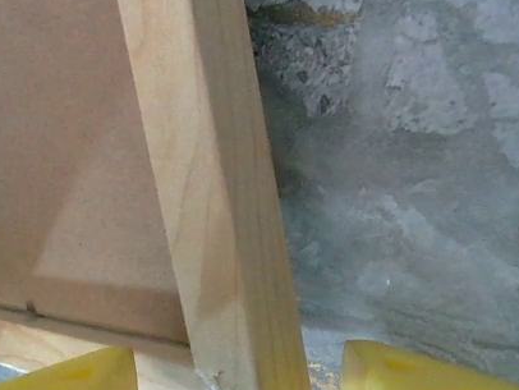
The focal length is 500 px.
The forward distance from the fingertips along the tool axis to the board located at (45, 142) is 4.6 centimeters.
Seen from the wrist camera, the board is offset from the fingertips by 4.7 centimeters to the left.
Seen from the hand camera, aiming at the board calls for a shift up.
